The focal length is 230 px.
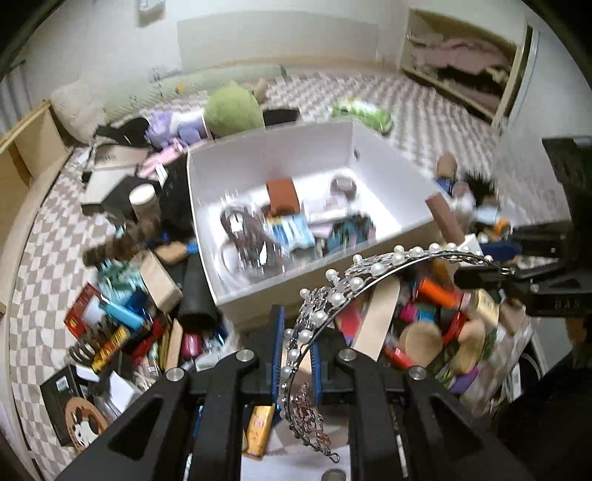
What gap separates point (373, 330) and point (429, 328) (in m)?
0.076

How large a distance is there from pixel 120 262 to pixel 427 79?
157.0 centimetres

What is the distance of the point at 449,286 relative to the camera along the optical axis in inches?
10.61

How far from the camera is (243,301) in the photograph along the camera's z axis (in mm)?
175

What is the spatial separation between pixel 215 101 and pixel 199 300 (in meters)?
0.389

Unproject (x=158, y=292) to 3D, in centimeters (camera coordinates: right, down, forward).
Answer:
(-15.1, 4.4, 21.9)

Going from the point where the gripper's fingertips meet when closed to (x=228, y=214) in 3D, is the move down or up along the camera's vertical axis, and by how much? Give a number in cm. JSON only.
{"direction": "up", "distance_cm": 8.3}

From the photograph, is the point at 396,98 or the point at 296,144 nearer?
the point at 296,144

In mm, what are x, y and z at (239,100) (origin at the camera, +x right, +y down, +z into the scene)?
(-114, -323, 393)

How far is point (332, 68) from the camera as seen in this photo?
925mm

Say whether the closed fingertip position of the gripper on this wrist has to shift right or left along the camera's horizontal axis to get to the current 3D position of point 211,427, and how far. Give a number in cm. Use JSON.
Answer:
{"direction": "left", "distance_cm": 2.2}

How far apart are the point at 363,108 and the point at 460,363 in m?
0.668

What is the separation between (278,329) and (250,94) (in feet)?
1.646

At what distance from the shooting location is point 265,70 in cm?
78.2

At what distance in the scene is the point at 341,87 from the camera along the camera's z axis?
79.7 centimetres

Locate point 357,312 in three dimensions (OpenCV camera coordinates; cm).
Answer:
(7.7, 7.2, 26.2)

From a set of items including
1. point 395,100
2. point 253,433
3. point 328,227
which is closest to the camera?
point 253,433

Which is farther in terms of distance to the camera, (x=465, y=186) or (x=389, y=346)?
(x=465, y=186)

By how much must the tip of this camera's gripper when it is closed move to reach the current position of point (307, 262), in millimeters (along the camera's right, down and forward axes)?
(16, -24, 134)

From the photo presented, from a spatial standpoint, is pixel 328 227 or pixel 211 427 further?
pixel 328 227

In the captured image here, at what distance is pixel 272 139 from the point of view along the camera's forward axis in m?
0.345

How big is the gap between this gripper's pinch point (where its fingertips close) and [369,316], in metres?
0.148

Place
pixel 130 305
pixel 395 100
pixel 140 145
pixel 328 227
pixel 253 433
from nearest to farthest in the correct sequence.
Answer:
pixel 253 433, pixel 130 305, pixel 328 227, pixel 140 145, pixel 395 100

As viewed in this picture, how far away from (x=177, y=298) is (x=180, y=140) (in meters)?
0.429

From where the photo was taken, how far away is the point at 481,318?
9.25 inches

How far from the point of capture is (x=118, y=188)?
33.6 centimetres

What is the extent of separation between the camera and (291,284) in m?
0.191
